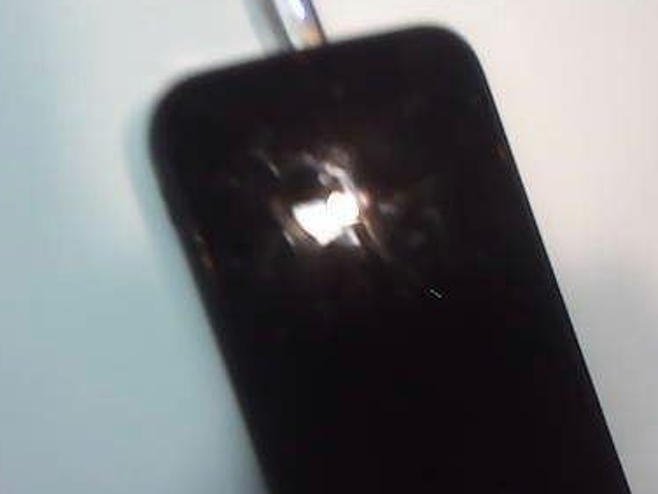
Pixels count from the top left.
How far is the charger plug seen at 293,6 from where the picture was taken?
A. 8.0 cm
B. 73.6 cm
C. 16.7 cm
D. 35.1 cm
C.
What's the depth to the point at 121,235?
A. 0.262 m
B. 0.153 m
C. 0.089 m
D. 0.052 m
B.
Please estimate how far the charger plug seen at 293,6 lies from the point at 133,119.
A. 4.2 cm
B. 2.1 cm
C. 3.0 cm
A.
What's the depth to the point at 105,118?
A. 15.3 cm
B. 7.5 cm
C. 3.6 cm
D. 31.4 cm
A.
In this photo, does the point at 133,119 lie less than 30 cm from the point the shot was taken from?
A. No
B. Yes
B.
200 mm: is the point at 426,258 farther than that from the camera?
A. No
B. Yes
A.
